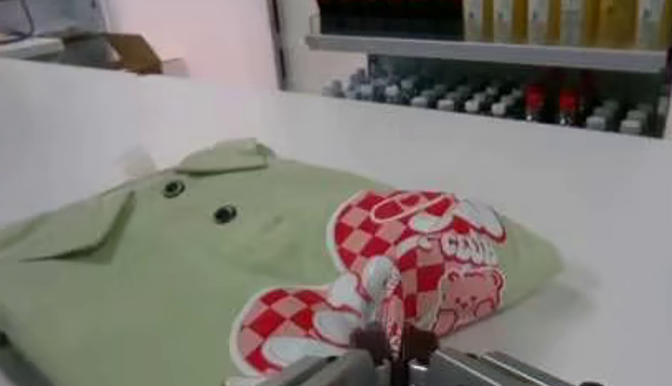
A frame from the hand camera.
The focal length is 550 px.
The shirt near (160, 259) appears at a camera distance of 31.4 cm.
The estimated depth of the spot at (169, 73) from the camera is 294.4 cm.
Between the spot at (230, 27) and the spot at (511, 160), the one more in the foreground is the spot at (511, 160).
The camera is separated from the spot at (202, 233) by 33.3 cm.
The spot at (619, 50) lies at roughly 104.3 cm from the camera.
